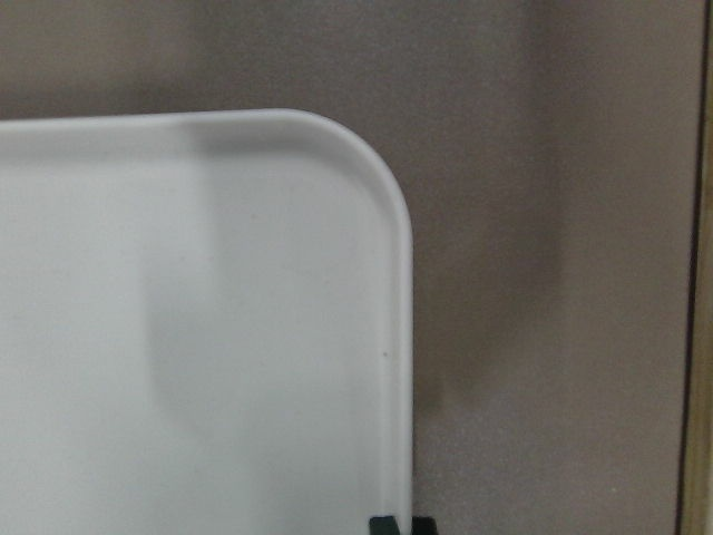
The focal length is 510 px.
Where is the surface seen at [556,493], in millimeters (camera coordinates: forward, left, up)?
(177, -68, -78)

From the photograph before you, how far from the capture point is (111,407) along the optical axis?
17.2 cm

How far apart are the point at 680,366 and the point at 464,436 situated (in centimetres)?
7.5

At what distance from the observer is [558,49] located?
0.158m

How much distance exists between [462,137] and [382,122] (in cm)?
2.6

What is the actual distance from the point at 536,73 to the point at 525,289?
0.068 m

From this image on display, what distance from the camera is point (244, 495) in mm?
174

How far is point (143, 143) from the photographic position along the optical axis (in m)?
0.162

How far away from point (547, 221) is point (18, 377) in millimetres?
182

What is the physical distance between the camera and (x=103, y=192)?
0.542 feet

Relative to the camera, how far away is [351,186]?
165 mm

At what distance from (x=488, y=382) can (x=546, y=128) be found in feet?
0.277

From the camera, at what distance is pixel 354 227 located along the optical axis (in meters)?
0.166

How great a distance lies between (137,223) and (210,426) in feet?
0.232

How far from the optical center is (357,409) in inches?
6.75

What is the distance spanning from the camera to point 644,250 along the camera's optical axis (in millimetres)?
165

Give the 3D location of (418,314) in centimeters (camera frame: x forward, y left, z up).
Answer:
(17.0, -2.0, -1.6)

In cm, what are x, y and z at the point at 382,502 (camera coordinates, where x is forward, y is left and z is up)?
(17.4, -0.8, -8.0)
